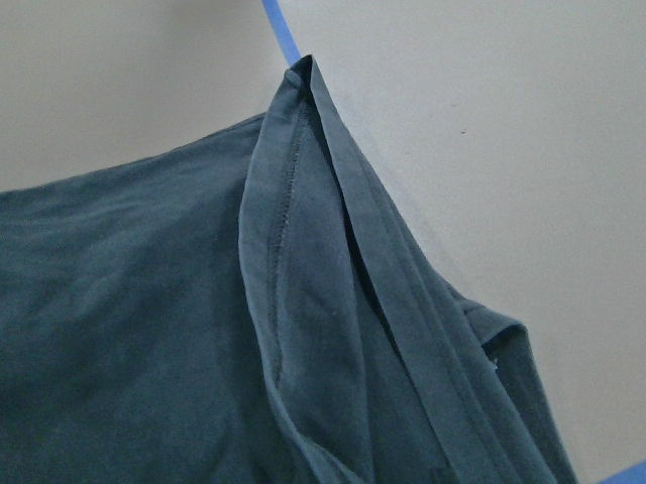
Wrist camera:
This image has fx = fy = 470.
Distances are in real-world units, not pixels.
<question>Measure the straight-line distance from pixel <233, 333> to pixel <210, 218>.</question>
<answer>2.3 inches</answer>
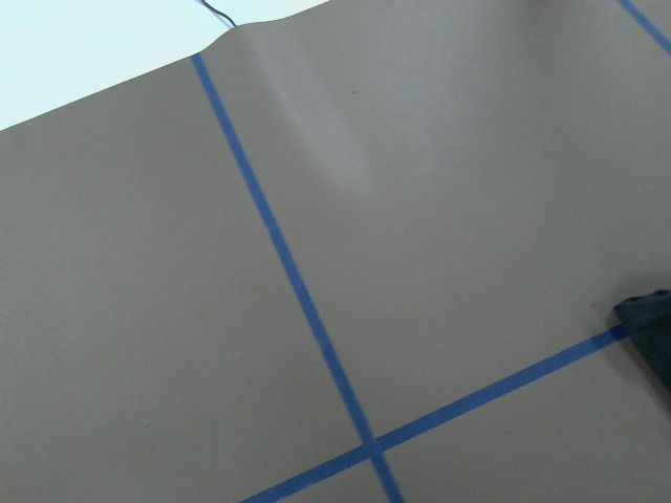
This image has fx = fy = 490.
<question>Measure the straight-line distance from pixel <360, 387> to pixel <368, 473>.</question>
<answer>2.3 inches</answer>
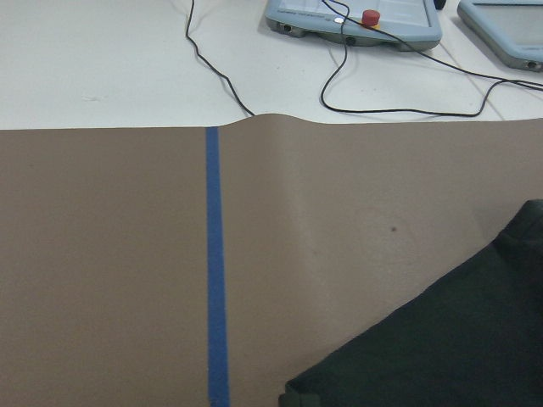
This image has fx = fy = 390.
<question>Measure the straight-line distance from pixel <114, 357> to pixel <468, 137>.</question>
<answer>12.7 inches</answer>
